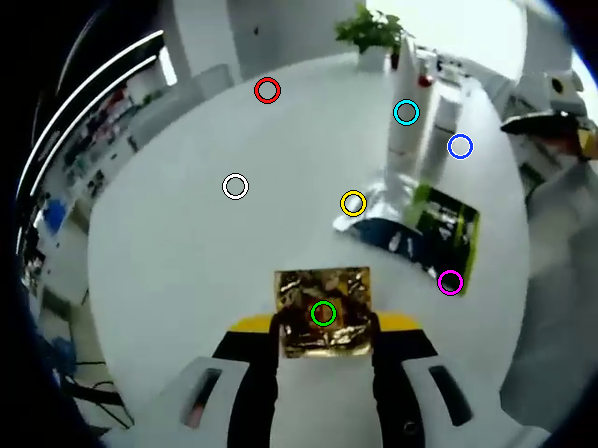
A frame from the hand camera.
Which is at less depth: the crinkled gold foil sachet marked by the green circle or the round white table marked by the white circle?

the crinkled gold foil sachet

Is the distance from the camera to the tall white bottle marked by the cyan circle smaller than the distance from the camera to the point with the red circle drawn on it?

yes

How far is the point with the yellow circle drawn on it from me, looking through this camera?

22.5 centimetres

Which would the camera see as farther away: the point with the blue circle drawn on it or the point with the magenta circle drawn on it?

the point with the blue circle drawn on it

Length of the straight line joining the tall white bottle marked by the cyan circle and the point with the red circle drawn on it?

58.9 centimetres

